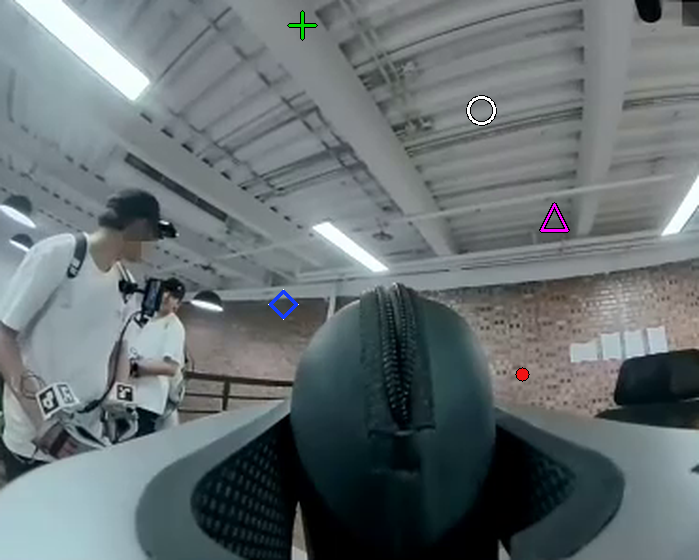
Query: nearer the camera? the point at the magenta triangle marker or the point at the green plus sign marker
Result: The point at the green plus sign marker
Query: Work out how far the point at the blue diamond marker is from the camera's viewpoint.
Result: Approx. 520 cm
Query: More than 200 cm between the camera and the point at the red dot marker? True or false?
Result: True
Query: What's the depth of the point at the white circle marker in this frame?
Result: Approx. 171 cm
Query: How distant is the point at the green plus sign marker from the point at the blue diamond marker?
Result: Approx. 452 cm
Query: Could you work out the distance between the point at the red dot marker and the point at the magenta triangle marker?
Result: Approx. 192 cm
